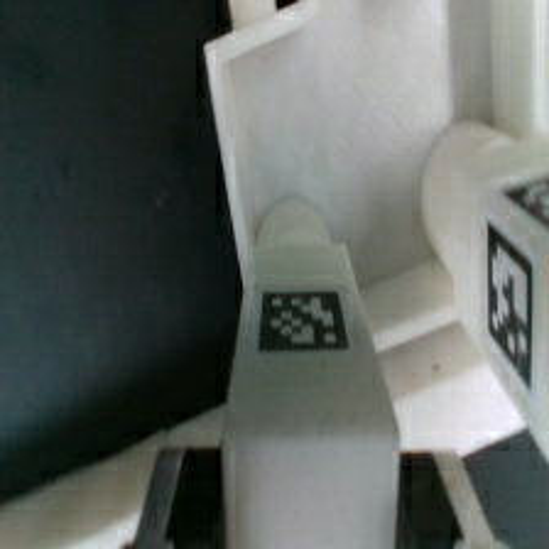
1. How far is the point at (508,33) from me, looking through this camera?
0.125 metres
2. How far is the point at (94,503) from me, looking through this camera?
0.146 metres
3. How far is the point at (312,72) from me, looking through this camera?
0.134 metres
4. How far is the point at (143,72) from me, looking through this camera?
0.137 metres
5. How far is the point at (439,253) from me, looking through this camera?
0.133 metres
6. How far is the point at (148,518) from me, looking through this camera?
0.069 metres
